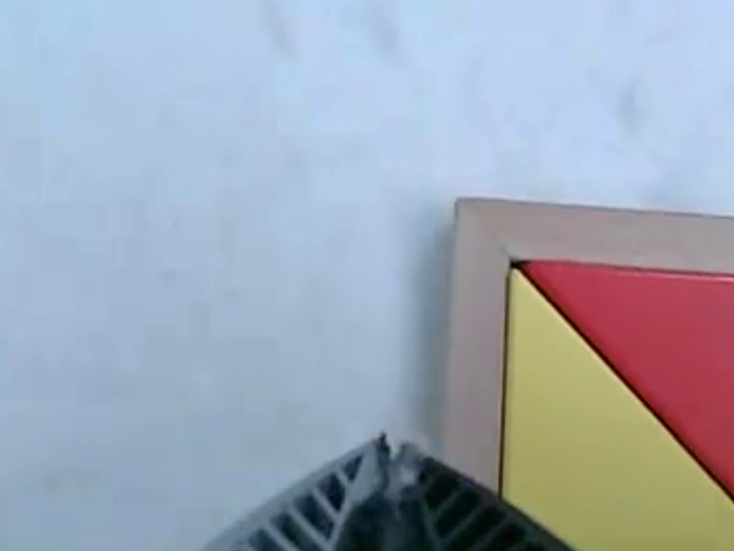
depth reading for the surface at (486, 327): 14.3 centimetres.
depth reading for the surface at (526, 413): 13.8 centimetres.
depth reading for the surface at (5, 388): 14.4 centimetres.
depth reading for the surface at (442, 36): 15.3 centimetres.
